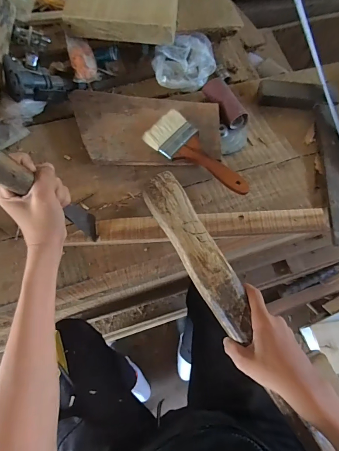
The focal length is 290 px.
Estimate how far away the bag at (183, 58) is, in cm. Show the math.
Edges: (151, 62), (216, 62)
Physical size parallel to the image plane: about 12.4 cm
Size in pixels = 216 - 151 = 65 px
Distance = focal length * physical size / size in pixels = 290 * 12.4 / 65 = 55.3 cm
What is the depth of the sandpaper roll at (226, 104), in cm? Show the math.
Edges: (209, 79), (240, 126)
Physical size parallel to the image plane: about 10.1 cm
Size in pixels = sqrt((240 - 209)^2 + (126 - 79)^2) = 56 px
Distance = focal length * physical size / size in pixels = 290 * 10.1 / 56 = 52.3 cm
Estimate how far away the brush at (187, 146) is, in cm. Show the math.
Edges: (162, 115), (245, 194)
Physical size parallel to the image plane: about 18.4 cm
Size in pixels = sqrt((245 - 162)^2 + (194 - 115)^2) = 115 px
Distance = focal length * physical size / size in pixels = 290 * 18.4 / 115 = 46.4 cm
